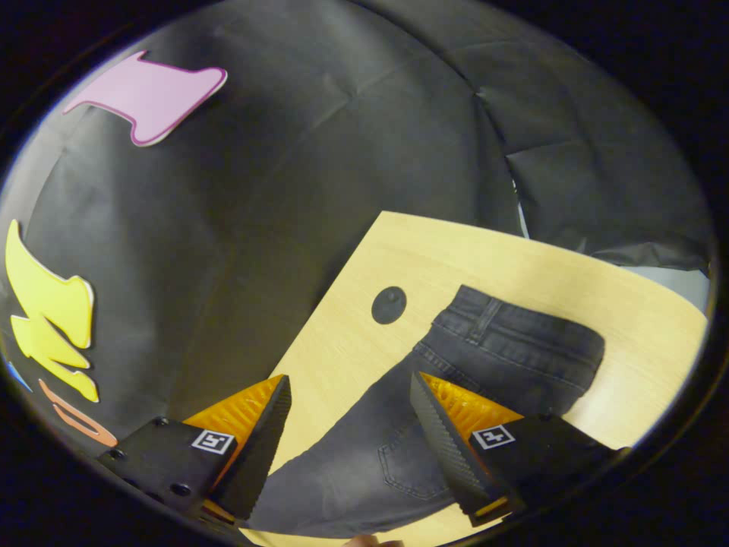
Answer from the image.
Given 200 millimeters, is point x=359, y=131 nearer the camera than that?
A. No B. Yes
A
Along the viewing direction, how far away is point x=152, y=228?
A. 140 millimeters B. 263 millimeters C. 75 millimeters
B
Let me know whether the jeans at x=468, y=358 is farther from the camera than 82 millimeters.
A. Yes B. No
A
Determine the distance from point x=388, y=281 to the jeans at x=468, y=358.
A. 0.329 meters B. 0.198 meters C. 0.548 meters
B
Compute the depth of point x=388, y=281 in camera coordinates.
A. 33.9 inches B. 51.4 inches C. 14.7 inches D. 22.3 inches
C
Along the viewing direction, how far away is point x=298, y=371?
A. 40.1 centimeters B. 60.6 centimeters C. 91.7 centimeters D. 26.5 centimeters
A
